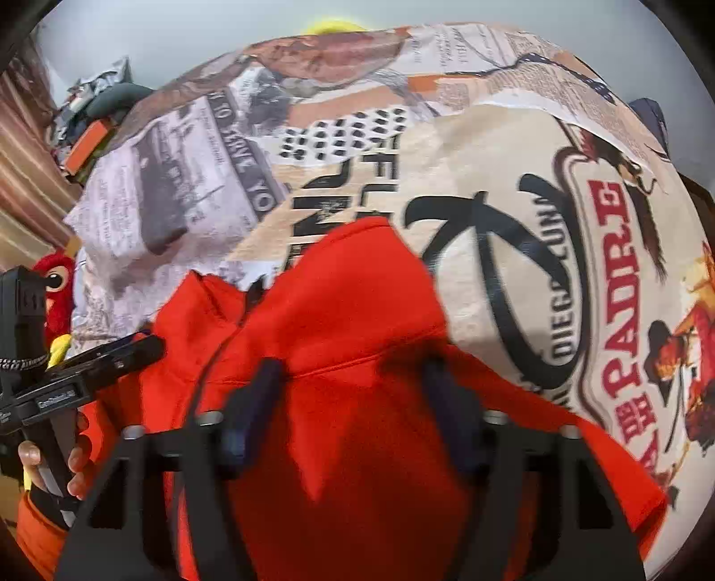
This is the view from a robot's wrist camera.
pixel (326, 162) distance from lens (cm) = 19.2
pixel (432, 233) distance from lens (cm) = 13.4
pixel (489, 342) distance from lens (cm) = 11.7
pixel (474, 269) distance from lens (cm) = 12.4
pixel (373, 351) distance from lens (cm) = 10.1
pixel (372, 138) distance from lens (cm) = 17.4
